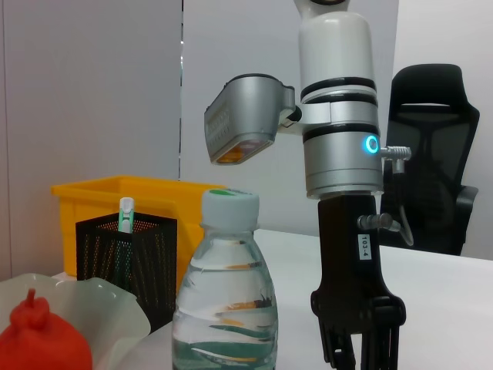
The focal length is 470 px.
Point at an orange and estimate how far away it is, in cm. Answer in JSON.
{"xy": [38, 343], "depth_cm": 33.4}
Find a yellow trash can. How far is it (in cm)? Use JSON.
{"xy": [100, 200], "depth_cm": 56.8}
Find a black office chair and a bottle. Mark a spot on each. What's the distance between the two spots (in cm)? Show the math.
Black office chair: at (431, 154), depth ≈ 217.7 cm
Bottle: at (227, 308), depth ≈ 24.1 cm
Gap across the image ≈ 90.8 cm
Depth gap = 217.7 − 24.1 = 193.6 cm
Straight-line distance = √(gap across the image² + depth gap²) = √(90.8² + 193.6²) = 213.8 cm
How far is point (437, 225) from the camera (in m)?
2.13
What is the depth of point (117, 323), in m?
0.40
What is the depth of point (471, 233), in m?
2.29
